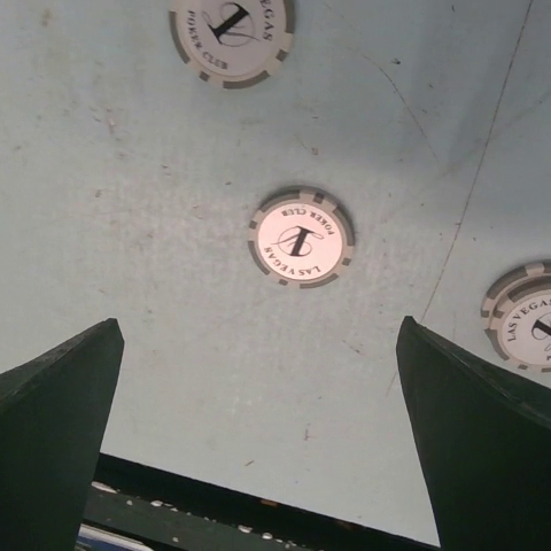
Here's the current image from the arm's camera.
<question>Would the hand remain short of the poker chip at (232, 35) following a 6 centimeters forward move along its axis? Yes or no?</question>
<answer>Yes</answer>
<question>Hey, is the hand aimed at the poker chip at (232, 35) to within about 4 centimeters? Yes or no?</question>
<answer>No</answer>
